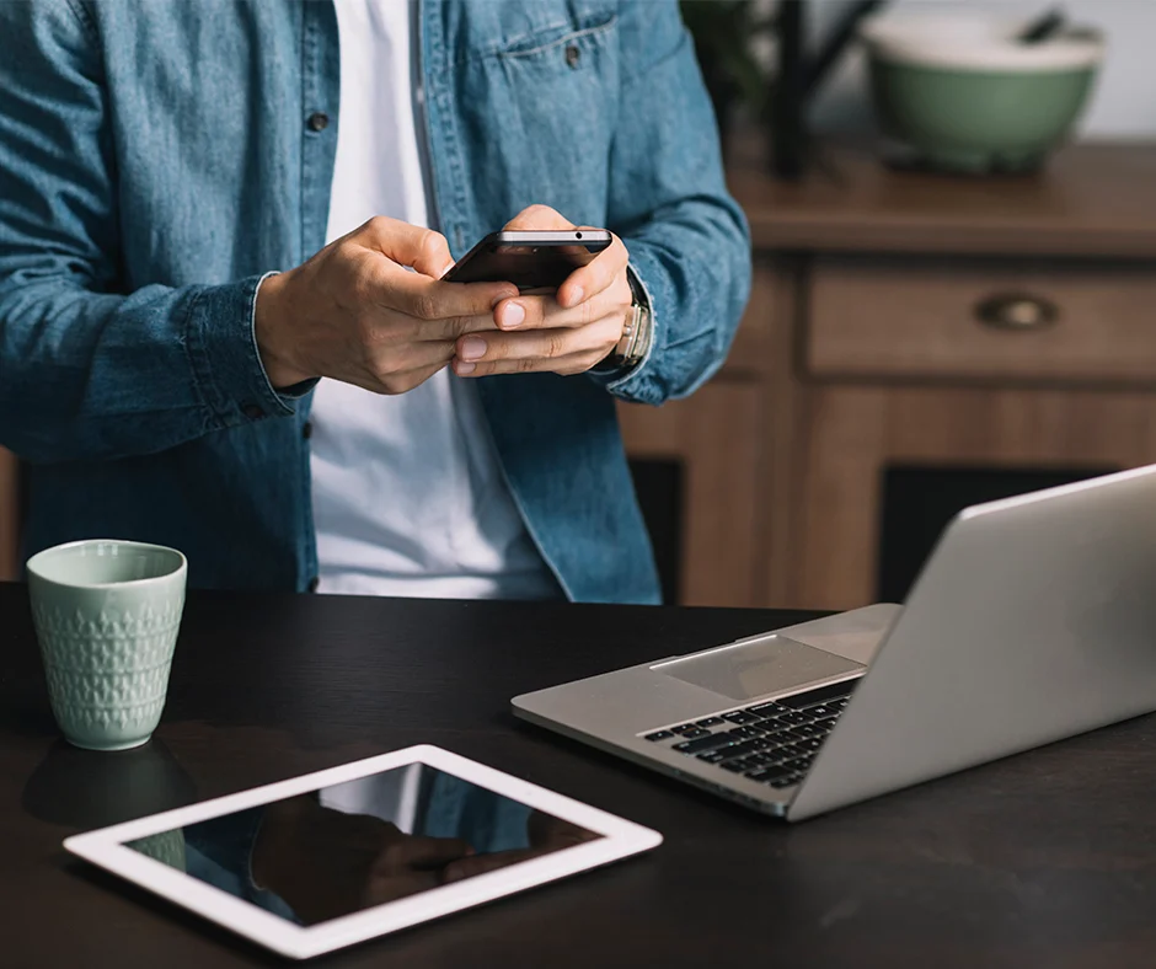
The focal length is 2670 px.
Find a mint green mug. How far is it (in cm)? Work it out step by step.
Position in the image: (107, 635)
Opposite edges: (107, 539), (107, 748)
Apparent size = 748 - 539 = 209 px
Physical size ≈ 11.7 cm
Depth = focal length · physical size / apparent size = 2670 · 11.7 / 209 = 149.5 cm
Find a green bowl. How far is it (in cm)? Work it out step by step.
Position in the image: (975, 91)
Opposite edges: (872, 79), (1086, 101)
Apparent size = √((1086 - 872)² + (101 - 79)²) = 215 px
Physical size ≈ 26.0 cm
Depth = focal length · physical size / apparent size = 2670 · 26.0 / 215 = 322.9 cm
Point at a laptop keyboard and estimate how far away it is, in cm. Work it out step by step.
Position in the image: (763, 734)
Opposite edges: (647, 739), (841, 712)
Apparent size = √((841 - 647)² + (739 - 712)²) = 196 px
Physical size ≈ 11.0 cm
Depth = focal length · physical size / apparent size = 2670 · 11.0 / 196 = 149.8 cm
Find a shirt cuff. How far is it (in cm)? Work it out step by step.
Position in the image: (234, 355)
Opposite edges: (210, 287), (256, 419)
Apparent size = √((256 - 210)² + (419 - 287)²) = 140 px
Physical size ≈ 9.8 cm
Depth = focal length · physical size / apparent size = 2670 · 9.8 / 140 = 186.9 cm
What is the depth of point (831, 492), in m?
3.164
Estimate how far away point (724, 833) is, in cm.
139.8
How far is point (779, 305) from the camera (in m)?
3.082
